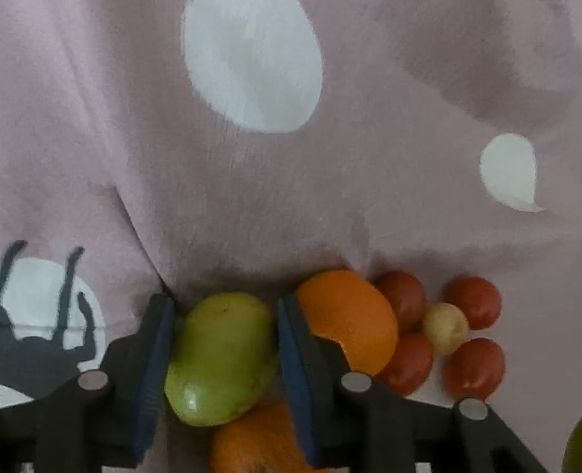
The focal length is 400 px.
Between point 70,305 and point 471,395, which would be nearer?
point 70,305

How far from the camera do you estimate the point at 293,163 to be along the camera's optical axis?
0.147m

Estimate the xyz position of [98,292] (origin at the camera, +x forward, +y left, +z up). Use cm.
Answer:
(12.4, 6.6, -2.0)

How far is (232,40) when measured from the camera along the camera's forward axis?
13.3 centimetres

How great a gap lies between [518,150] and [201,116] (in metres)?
0.220

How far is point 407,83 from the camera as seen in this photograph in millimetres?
192

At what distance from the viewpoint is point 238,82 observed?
0.446 ft

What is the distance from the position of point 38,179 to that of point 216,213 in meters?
0.065

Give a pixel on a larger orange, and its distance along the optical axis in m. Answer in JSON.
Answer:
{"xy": [347, 322], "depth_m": 0.133}

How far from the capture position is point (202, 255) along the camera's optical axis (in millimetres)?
131

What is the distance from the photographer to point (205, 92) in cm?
12.9

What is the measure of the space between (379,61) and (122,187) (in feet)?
0.457

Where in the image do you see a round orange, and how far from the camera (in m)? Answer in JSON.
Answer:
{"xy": [267, 460], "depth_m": 0.109}

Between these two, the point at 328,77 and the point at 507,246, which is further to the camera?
the point at 507,246

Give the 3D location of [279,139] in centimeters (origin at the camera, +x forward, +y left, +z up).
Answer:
(14.5, 0.4, 3.6)

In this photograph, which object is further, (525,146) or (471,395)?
(525,146)

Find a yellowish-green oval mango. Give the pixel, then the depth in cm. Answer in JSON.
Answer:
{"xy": [219, 357], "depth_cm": 11.2}

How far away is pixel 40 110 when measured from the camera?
4.24 inches

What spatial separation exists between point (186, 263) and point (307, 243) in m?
0.045

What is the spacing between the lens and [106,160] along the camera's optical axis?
0.106 m
